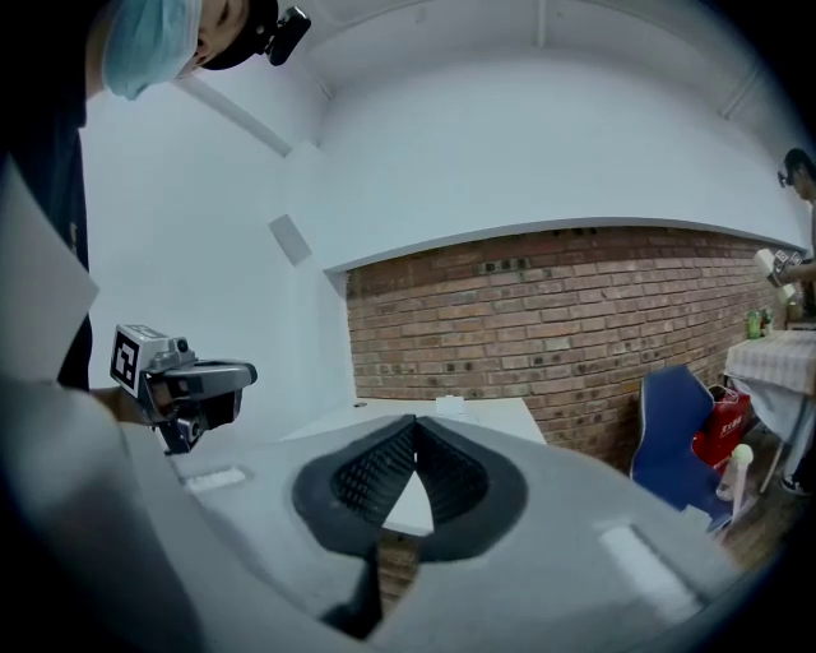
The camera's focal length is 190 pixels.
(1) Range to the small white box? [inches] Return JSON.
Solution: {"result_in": 23.1}
